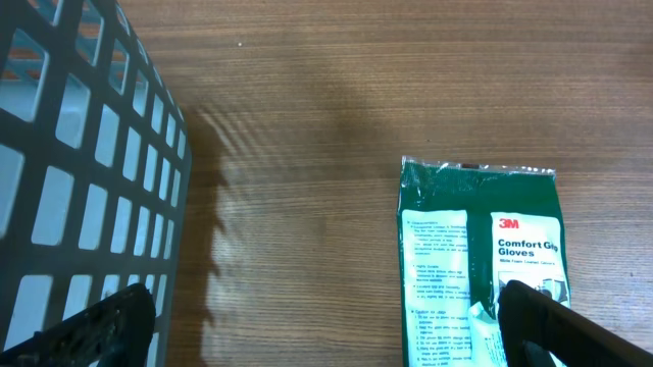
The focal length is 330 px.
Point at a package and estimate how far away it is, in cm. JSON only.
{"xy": [480, 215], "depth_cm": 26.7}
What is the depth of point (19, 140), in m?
0.105
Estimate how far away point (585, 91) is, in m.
0.313
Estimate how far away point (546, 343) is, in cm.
7.2
